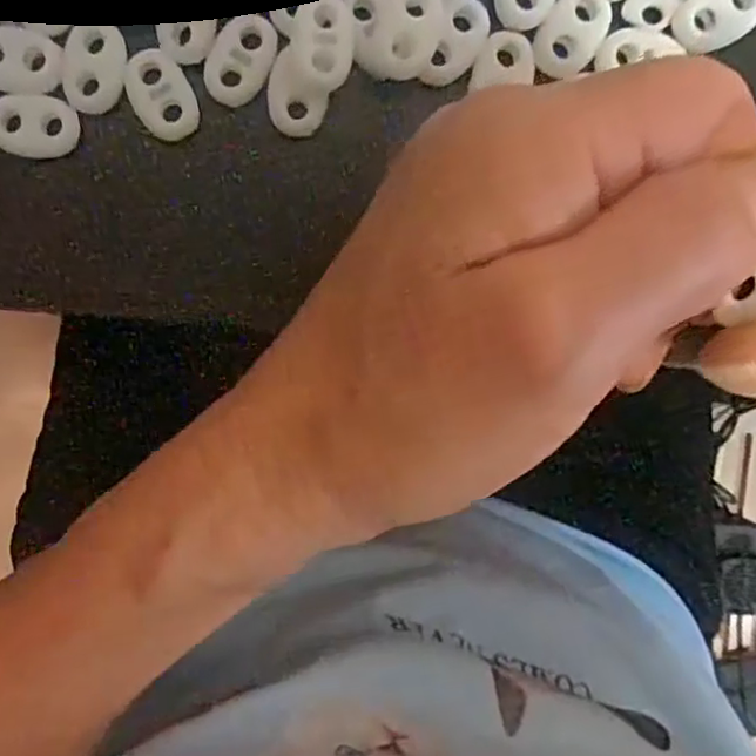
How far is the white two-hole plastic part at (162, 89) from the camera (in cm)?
17.8
